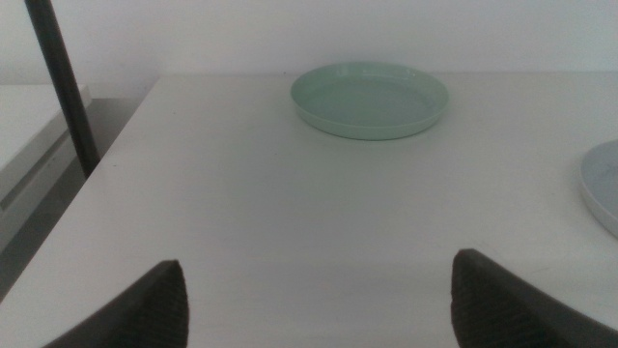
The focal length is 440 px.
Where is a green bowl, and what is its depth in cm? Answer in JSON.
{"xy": [363, 101], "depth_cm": 54.5}
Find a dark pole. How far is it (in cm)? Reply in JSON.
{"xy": [73, 98], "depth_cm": 40.3}
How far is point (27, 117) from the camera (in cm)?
51.2
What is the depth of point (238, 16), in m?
0.58
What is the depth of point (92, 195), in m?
0.39
